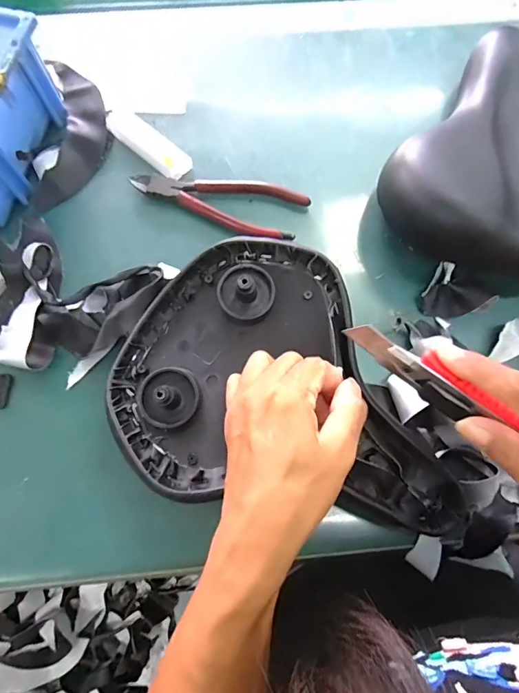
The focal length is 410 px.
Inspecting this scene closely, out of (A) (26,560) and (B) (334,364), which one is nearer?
(B) (334,364)

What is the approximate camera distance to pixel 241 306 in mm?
290

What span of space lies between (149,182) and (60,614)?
0.559m

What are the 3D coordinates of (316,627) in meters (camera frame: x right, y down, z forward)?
(0.055, 0.271, 0.399)

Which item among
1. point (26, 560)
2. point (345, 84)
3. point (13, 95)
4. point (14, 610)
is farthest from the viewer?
point (14, 610)

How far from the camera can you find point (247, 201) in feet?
1.241

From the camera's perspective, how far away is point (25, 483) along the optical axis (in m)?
0.310

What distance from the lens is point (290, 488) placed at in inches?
7.74

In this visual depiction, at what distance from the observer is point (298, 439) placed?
8.11 inches

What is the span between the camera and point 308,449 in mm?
205

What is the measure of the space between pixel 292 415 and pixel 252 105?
343mm

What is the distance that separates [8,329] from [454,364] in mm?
316

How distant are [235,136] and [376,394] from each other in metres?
0.277

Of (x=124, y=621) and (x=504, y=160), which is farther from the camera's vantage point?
(x=124, y=621)

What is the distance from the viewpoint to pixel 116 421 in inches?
10.67

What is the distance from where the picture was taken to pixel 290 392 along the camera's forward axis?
0.717 feet

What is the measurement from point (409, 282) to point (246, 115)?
23.1 centimetres

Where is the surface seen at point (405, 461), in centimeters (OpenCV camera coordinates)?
(9.7, 7.7, 27.6)

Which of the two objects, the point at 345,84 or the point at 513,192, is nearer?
the point at 513,192

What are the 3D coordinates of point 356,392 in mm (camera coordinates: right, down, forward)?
(58, 27, 247)

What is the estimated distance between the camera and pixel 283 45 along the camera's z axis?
431 mm

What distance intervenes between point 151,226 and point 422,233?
23.0cm

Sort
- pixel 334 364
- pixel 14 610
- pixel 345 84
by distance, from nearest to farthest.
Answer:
pixel 334 364, pixel 345 84, pixel 14 610
